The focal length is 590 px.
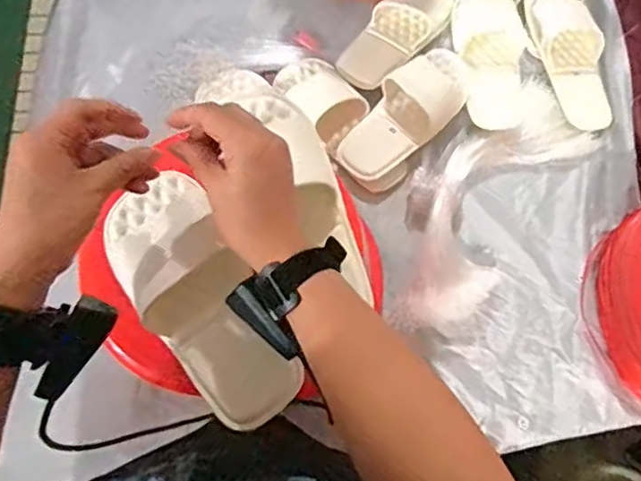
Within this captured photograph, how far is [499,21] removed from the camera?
0.837 m

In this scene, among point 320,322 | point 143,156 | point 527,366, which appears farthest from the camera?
point 527,366

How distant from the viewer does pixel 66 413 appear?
2.459 ft

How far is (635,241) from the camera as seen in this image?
685 millimetres

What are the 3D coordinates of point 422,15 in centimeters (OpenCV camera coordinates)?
(15.8, -34.5, 86.9)

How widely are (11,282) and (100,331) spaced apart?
7.2 centimetres

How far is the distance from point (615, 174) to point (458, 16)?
1.103 feet

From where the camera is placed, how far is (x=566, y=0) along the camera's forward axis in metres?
0.832

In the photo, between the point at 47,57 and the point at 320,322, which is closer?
the point at 320,322

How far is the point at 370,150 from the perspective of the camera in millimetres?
814

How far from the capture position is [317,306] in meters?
0.411

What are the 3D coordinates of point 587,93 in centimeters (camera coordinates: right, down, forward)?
(40.4, -22.2, 82.1)

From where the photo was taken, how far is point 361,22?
2.884 ft

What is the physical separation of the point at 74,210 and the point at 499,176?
567mm

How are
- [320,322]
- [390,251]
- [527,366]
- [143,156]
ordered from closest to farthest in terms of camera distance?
1. [320,322]
2. [143,156]
3. [527,366]
4. [390,251]

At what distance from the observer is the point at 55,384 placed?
1.522 ft

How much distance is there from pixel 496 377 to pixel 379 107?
40.1 centimetres

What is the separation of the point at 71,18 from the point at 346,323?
720mm

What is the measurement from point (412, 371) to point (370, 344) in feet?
0.108

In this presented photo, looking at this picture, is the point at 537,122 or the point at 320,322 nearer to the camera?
the point at 320,322

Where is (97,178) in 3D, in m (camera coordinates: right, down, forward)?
(-0.151, -0.045, 0.448)

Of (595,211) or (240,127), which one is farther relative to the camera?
(595,211)

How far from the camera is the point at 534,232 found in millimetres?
790
